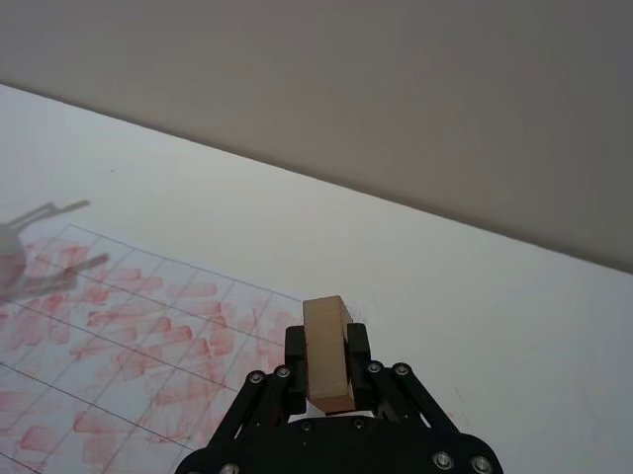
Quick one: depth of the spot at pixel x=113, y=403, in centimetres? The camera is 23.7cm from the spot at pixel x=113, y=403.
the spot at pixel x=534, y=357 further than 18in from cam no
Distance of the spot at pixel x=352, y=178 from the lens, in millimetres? The spot at pixel x=352, y=178 sits about 376mm away.
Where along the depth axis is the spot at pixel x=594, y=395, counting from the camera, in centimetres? Depth: 23.8cm.
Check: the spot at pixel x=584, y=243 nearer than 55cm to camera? yes
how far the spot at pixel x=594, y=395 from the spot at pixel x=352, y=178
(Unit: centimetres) Looks like 24.9cm.
